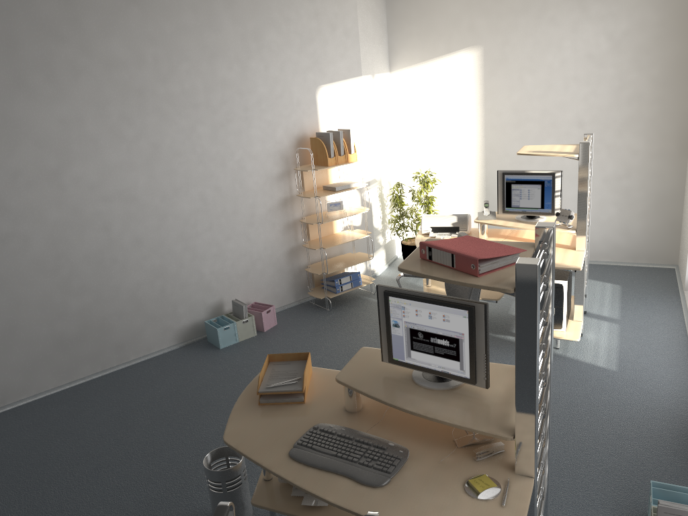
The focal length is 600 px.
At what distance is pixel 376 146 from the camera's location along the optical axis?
6.46 m

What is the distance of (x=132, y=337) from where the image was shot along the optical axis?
502 centimetres

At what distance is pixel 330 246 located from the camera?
5646mm

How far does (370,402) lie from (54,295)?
297 centimetres

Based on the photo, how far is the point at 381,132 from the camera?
658cm

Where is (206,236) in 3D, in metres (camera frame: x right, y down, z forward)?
(-1.22, -0.19, 5.28)

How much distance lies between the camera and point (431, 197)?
650 centimetres

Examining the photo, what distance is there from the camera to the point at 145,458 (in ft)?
12.3

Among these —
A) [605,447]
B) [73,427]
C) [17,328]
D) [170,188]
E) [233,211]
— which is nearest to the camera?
[605,447]

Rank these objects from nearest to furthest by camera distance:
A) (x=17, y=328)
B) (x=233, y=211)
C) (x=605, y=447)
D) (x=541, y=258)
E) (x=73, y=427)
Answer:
(x=541, y=258), (x=605, y=447), (x=73, y=427), (x=17, y=328), (x=233, y=211)

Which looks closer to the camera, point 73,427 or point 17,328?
point 73,427

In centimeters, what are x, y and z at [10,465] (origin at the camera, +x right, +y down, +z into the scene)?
(-214, 133, 382)

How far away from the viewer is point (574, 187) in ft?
20.6

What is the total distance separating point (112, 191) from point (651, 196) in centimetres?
508

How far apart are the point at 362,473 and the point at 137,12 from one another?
3909 mm

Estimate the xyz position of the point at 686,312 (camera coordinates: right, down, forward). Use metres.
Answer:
(2.88, 0.46, 5.01)

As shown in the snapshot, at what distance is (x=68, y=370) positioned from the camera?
4.75m

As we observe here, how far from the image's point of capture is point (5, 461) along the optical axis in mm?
3853

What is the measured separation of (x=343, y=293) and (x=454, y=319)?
381 centimetres

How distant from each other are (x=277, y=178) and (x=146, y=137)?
1.29m

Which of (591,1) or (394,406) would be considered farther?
(591,1)

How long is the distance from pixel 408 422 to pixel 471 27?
16.0 ft

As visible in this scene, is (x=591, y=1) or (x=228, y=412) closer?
(x=228, y=412)
